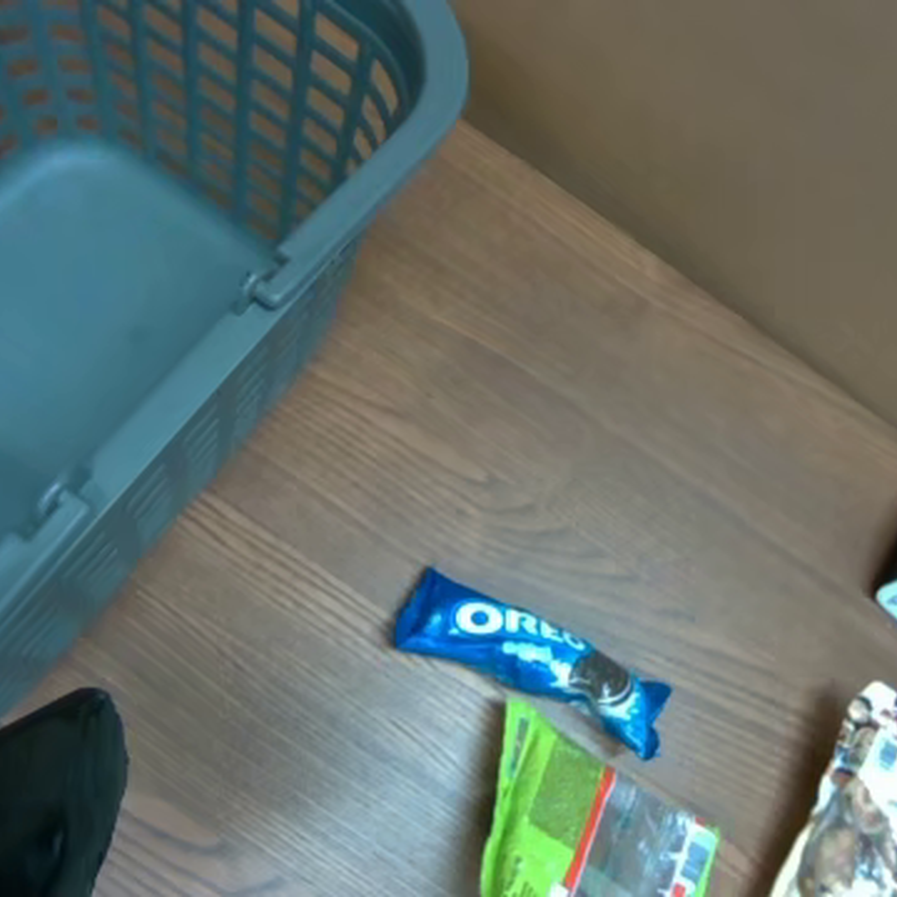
In the direction the gripper is pointing, how far off is the blue Oreo biscuit pack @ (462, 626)? I need it in centimeters. Answer: approx. 34.6 centimeters
is the blue Oreo biscuit pack on the gripper's right side Answer: no
